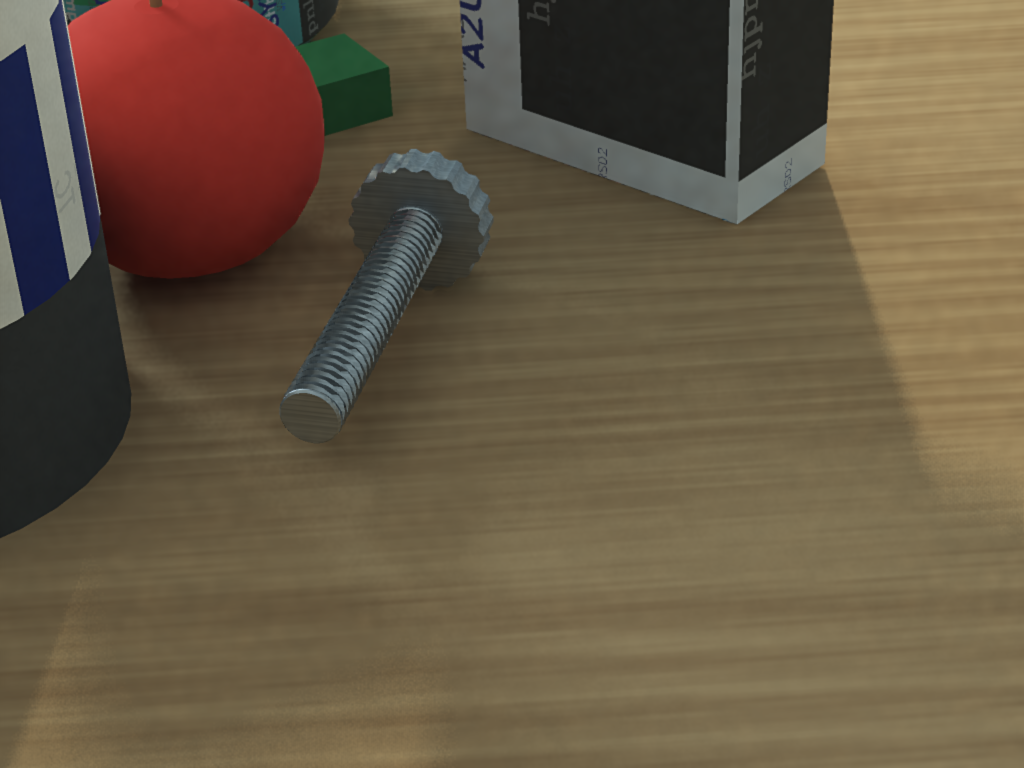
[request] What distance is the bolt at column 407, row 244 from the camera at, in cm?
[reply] 39.1 cm
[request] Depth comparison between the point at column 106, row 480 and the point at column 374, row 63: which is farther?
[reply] The point at column 374, row 63
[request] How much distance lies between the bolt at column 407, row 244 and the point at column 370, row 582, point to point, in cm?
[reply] 8.4 cm
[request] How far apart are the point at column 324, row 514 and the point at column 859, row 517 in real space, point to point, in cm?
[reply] 9.4 cm
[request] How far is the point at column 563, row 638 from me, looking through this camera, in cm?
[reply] 32.0 cm
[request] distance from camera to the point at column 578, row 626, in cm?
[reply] 32.3 cm
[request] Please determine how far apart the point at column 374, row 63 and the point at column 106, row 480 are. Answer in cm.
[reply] 15.5 cm
